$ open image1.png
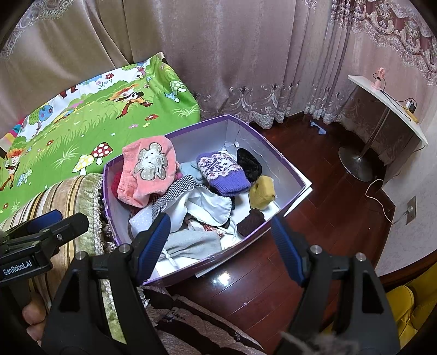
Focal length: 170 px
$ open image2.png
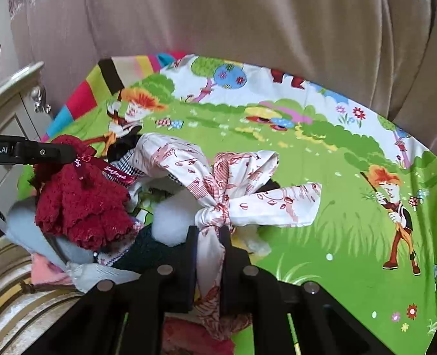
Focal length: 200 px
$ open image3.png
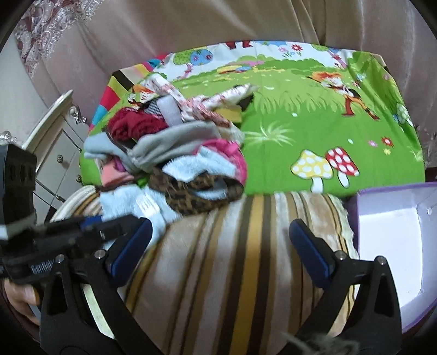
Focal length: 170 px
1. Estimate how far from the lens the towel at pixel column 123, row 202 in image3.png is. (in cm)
Approximately 13.9cm.
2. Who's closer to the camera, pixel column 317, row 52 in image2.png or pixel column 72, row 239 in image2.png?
Pixel column 72, row 239 in image2.png.
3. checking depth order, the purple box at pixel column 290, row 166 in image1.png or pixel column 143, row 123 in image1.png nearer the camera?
The purple box at pixel column 290, row 166 in image1.png.
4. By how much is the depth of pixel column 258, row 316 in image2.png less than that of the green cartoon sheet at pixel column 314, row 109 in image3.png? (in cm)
23.7cm.
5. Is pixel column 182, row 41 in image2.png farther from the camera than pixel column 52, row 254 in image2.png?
Yes.
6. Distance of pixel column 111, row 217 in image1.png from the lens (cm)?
Approximately 21.2cm.
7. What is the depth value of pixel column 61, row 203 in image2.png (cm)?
Approximately 12.8cm.
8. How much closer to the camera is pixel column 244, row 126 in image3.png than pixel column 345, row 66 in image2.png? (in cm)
8.3cm.
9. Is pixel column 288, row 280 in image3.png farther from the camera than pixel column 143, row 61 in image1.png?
No.
